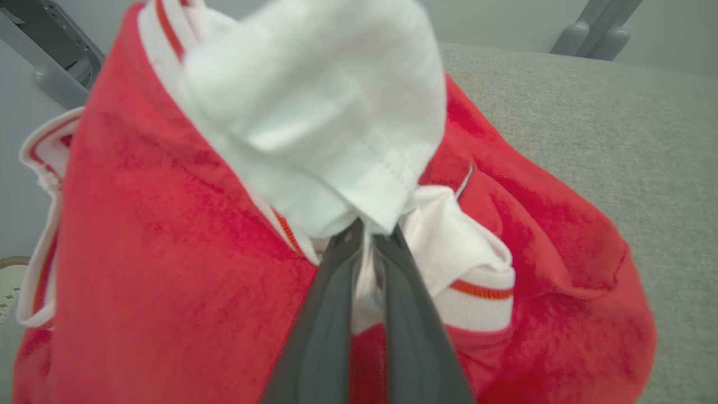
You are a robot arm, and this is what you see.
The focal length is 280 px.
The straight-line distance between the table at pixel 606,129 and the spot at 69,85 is 666 mm.
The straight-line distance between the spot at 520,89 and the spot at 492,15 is 340 mm.
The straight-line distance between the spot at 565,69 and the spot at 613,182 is 98 mm.
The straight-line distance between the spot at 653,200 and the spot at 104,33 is 905 mm.
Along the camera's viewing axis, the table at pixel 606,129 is 159 mm out.
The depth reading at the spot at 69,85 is 404 mm.
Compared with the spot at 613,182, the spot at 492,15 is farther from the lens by 282 mm.
